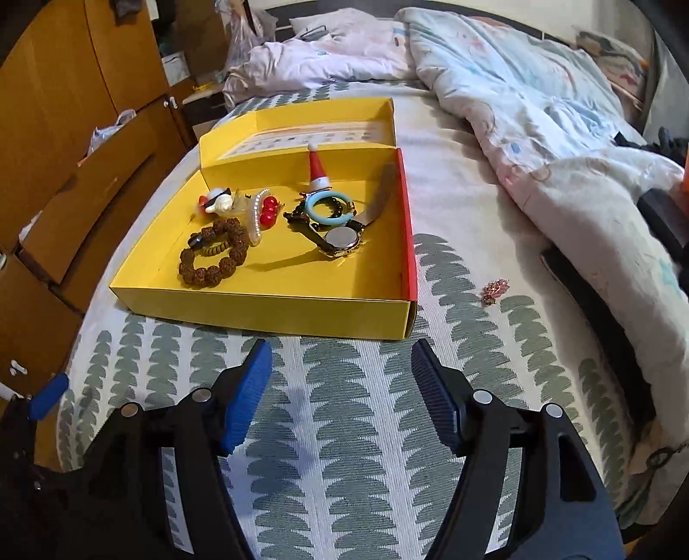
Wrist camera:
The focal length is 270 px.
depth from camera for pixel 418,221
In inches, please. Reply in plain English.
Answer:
In camera coordinates, pixel 418,221 has a depth of 12.0 inches.
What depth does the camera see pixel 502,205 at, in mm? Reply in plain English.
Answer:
In camera coordinates, pixel 502,205 has a depth of 311 millimetres.
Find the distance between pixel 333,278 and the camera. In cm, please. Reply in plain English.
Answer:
In this image, the depth of pixel 333,278 is roughly 25.5 centimetres.
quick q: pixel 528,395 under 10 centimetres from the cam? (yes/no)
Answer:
no
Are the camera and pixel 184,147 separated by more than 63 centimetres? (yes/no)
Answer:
yes
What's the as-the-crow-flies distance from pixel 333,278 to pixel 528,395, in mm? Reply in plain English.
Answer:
Straight-line distance, pixel 333,278 to pixel 528,395: 212 millimetres.
